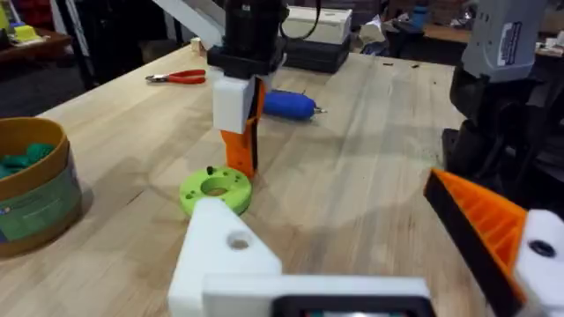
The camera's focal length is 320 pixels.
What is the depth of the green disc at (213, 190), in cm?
38.7
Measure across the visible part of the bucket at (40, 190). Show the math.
True span ≈ 14.6 cm
Edges: (40, 119), (40, 245)
Apparent span = 245 - 119 = 126 px
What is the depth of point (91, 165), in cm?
46.7
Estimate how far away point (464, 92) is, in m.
0.402
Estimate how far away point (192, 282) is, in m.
0.116
